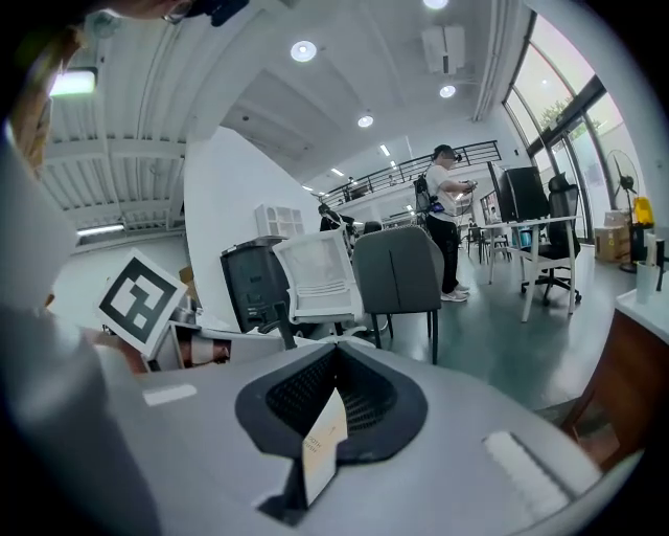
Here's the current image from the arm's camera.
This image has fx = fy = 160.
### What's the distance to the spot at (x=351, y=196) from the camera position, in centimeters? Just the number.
588.6

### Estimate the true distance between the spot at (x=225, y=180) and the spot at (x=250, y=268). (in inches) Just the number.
73.6

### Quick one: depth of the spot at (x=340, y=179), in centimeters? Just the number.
595.6

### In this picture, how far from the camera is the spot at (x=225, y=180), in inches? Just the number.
79.2

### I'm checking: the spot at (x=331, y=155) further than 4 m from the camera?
Yes

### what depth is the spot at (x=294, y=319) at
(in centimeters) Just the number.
98.7

